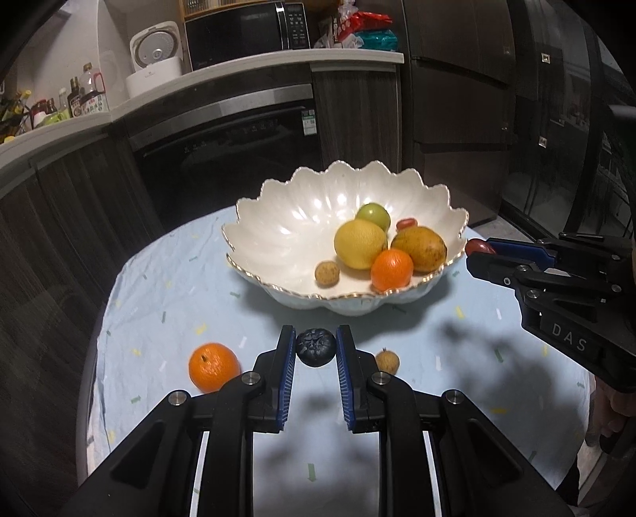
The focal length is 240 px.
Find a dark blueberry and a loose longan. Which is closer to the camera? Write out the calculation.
Dark blueberry: at (315, 347), depth ≈ 11.4 cm
Loose longan: at (386, 361), depth ≈ 17.9 cm
Depths: 11.4 < 17.9
Closer to the camera: dark blueberry
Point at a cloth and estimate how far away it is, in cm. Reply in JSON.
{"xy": [167, 302], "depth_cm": 27.7}
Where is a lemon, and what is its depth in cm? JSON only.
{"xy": [360, 245], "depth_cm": 24.2}
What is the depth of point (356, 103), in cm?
67.4
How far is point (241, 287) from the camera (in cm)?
28.8
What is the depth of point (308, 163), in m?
0.767
